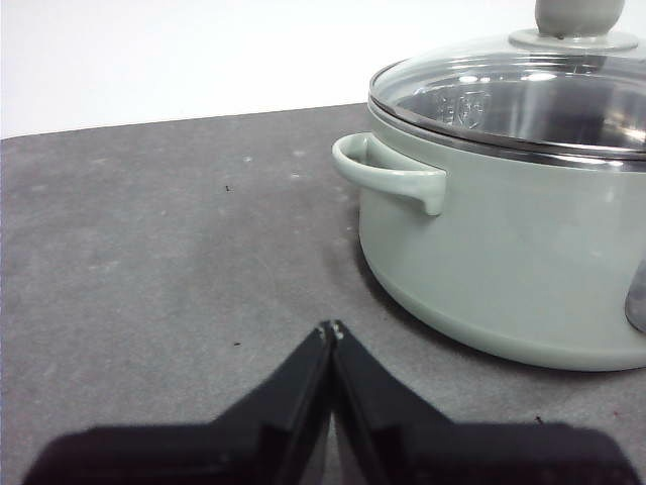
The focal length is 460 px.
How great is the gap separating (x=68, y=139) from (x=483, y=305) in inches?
25.99

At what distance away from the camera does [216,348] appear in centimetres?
29.7

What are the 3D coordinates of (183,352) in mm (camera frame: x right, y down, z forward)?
(-94, 70, 295)

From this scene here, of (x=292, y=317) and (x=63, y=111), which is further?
(x=63, y=111)

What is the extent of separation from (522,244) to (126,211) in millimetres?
389

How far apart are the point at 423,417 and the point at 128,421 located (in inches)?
8.81

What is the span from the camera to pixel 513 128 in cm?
36.0

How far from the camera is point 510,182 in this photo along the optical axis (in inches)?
8.09

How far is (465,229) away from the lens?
0.228 m

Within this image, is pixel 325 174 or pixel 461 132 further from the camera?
pixel 325 174

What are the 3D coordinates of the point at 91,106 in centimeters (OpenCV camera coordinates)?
(-36.5, -20.8, 70.4)

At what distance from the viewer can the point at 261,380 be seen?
0.896 ft

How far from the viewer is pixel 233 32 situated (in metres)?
0.697

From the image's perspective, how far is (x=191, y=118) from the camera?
74.7 centimetres

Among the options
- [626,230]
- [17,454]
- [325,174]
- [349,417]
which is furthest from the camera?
[325,174]

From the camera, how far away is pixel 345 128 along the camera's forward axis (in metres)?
0.665

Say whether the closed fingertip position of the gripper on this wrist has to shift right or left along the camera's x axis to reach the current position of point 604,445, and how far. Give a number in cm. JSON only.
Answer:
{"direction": "right", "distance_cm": 3.2}

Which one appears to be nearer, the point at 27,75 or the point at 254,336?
the point at 254,336

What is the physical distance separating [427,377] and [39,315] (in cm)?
27.3

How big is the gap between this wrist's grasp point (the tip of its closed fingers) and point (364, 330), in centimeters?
17.8

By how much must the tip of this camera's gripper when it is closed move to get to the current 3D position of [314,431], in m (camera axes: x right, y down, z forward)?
(-0.003, 0.014, -0.033)

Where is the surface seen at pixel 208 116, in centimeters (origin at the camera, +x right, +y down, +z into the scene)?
(-20.0, -20.7, 75.3)

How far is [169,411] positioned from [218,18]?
23.93 inches

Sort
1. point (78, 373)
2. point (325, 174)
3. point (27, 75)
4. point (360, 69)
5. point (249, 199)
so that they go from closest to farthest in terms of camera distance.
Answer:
point (78, 373)
point (249, 199)
point (325, 174)
point (27, 75)
point (360, 69)

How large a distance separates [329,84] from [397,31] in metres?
0.137

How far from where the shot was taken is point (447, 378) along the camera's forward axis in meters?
0.269

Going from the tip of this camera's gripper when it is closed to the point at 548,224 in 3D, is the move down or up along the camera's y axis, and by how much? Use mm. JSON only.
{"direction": "up", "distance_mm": 35}
